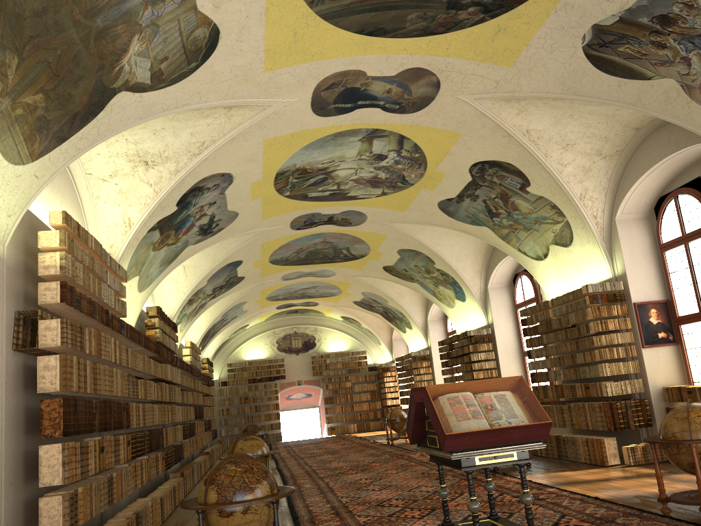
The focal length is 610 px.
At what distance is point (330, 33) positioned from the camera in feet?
30.6

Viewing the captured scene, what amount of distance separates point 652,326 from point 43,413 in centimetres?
1186

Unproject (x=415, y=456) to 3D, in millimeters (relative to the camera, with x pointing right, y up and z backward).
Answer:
(1987, -5510, -18452)

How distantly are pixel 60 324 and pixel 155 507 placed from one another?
181 inches

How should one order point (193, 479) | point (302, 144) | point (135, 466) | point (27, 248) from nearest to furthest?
point (27, 248) → point (135, 466) → point (302, 144) → point (193, 479)

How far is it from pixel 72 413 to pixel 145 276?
6.93 meters

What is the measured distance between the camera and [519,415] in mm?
6874

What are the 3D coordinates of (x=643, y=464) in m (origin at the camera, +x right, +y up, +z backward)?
(6.00, -3.86, -12.42)

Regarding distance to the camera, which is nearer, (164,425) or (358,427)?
(164,425)

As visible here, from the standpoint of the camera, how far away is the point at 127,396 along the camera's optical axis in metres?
11.1

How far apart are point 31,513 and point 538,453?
11761mm

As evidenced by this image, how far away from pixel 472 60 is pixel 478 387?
235 inches

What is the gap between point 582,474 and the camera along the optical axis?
11.9 m

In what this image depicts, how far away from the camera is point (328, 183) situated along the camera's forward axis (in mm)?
15841

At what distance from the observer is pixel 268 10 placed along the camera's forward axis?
830 centimetres

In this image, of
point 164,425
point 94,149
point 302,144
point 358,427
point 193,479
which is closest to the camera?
point 94,149

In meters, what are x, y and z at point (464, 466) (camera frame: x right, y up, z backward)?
(1.28, -2.14, -6.82)

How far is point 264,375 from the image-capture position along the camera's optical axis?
119ft

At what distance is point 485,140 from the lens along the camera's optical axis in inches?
513

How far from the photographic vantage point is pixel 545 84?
10.7 m

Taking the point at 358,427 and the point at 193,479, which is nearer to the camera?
the point at 193,479

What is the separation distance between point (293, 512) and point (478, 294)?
12.3 metres

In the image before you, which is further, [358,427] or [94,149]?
[358,427]
